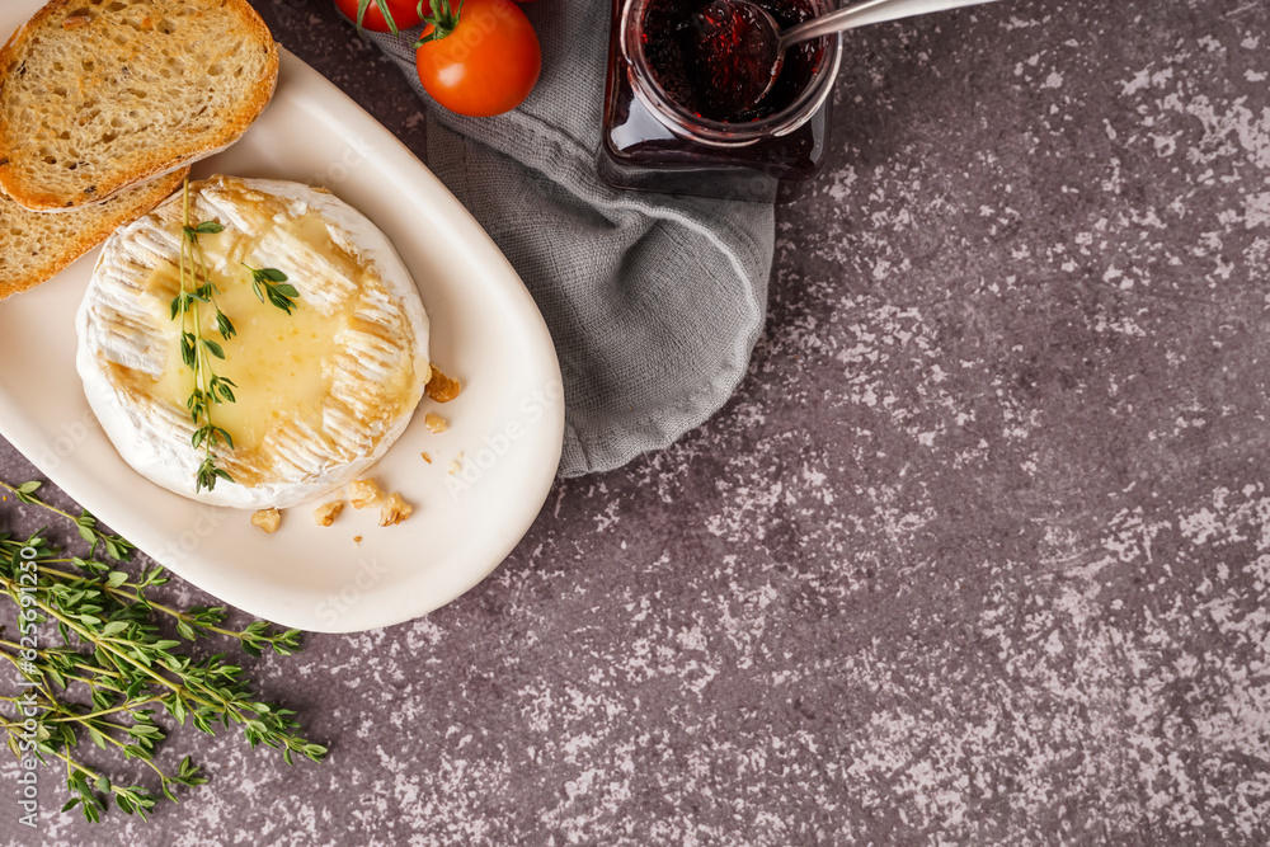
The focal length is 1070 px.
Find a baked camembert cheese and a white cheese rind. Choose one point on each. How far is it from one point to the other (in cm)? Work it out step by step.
Baked camembert cheese: at (272, 352), depth ≈ 33.8 cm
White cheese rind: at (147, 342), depth ≈ 33.7 cm
Gap across the image ≈ 3.9 cm
Depth gap = 33.8 - 33.7 = 0.1 cm
Total distance = √(gap across the image² + depth gap²) = √(3.9² + 0.1²) = 3.9 cm
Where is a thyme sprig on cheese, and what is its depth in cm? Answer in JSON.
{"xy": [207, 346], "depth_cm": 32.6}
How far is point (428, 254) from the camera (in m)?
0.36
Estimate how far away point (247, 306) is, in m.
0.34
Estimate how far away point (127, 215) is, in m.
0.35
